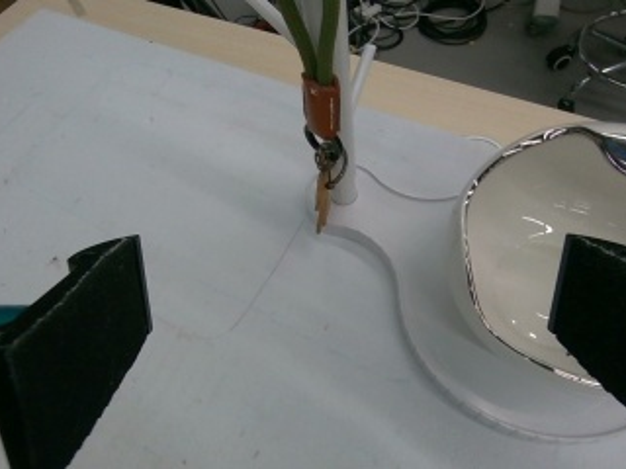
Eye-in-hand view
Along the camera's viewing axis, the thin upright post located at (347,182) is 29.7 centimetres out.
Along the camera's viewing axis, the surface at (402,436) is 25.0 centimetres out.
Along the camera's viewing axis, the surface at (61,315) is 6.2 centimetres out.
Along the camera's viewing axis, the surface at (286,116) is 38.5 centimetres out.
